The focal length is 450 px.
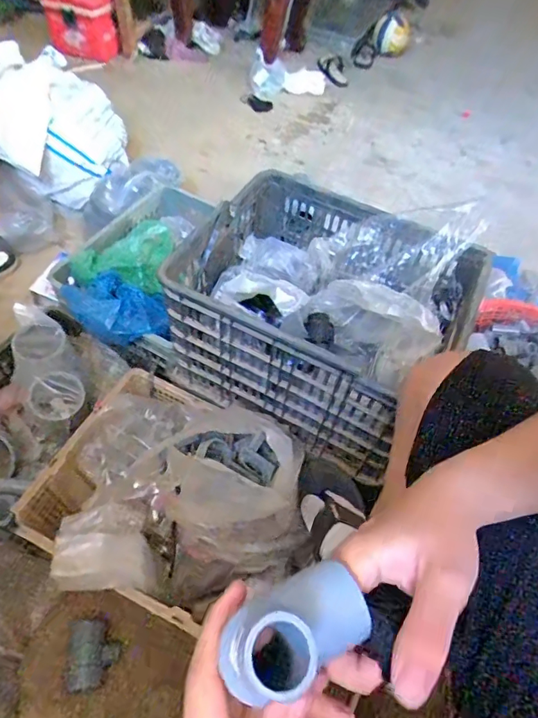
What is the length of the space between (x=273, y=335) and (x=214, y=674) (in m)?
0.48

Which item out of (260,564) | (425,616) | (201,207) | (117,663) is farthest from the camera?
(201,207)

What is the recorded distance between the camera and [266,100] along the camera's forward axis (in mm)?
2211

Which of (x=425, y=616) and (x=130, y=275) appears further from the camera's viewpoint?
(x=130, y=275)

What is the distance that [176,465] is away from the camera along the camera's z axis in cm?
70.8

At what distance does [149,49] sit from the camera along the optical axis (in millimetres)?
2239

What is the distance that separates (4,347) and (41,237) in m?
0.55

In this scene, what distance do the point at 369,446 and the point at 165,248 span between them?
73.8 centimetres

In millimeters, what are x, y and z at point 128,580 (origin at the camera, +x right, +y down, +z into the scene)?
(-208, 326, 670)

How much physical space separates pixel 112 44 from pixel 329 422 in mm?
2360

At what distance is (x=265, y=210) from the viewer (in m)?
0.88

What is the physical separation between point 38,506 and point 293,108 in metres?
2.16

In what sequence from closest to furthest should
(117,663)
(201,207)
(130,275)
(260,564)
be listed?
(260,564) < (117,663) < (130,275) < (201,207)

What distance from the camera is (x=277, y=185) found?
0.85 meters

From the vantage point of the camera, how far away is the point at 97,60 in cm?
219.5

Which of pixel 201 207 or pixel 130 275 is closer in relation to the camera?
pixel 130 275

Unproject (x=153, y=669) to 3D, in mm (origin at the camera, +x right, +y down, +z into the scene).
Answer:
(-213, 575, 841)

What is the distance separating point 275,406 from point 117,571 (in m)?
0.35

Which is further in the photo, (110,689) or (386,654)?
(110,689)

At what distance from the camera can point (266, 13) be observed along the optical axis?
2.30 meters

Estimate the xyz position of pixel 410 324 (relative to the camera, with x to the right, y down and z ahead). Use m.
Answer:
(0.212, -0.051, 0.679)

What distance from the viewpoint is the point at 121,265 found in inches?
39.94

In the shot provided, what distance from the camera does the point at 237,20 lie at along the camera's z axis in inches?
92.81
